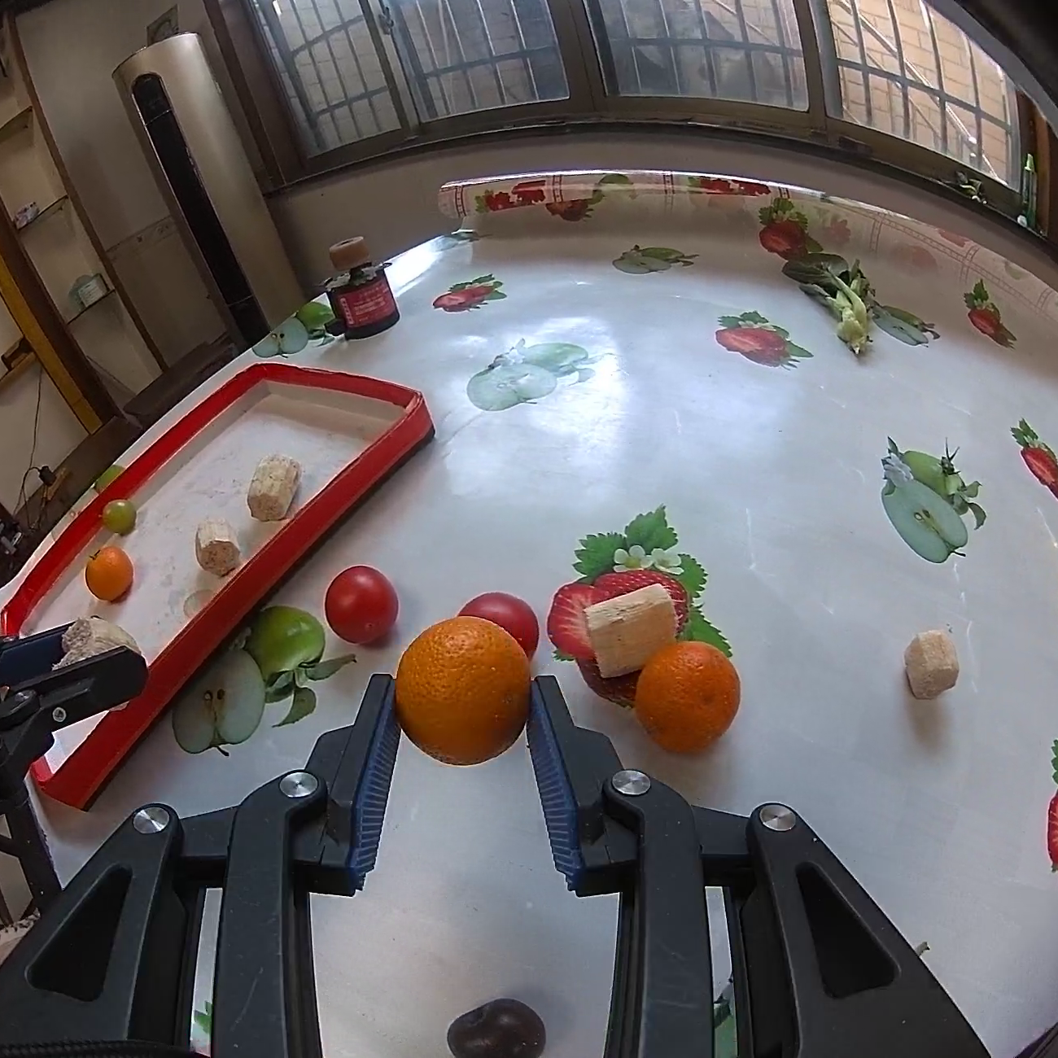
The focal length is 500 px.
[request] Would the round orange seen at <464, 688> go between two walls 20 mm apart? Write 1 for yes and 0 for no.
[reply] 0
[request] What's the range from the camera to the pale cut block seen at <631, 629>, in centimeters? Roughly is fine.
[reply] 16 cm
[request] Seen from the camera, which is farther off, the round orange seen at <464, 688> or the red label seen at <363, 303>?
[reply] the red label
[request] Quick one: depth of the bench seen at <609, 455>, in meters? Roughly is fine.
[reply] 0.25 m
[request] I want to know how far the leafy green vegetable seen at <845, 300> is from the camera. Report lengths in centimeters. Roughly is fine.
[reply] 28 cm
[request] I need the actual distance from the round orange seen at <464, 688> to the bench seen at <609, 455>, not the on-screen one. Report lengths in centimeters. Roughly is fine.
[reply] 18 cm
